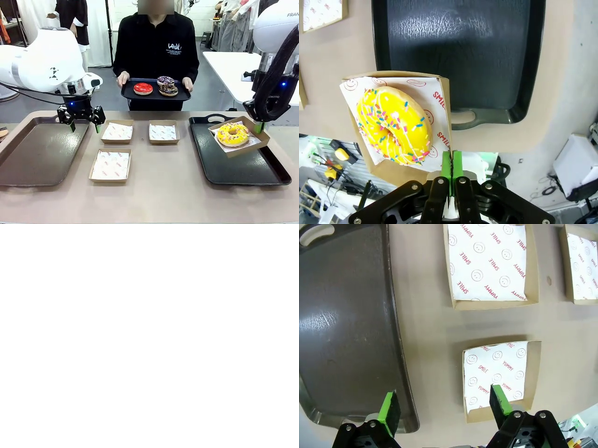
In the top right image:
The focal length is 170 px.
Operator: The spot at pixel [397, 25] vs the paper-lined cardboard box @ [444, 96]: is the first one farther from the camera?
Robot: yes
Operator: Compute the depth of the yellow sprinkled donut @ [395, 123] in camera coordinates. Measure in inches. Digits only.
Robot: 5.6
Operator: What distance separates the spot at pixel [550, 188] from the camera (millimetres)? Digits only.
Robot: 1937
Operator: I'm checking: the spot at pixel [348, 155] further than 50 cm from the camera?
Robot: yes
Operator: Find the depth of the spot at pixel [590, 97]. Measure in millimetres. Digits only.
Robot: 1182
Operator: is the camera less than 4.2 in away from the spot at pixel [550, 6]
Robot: no
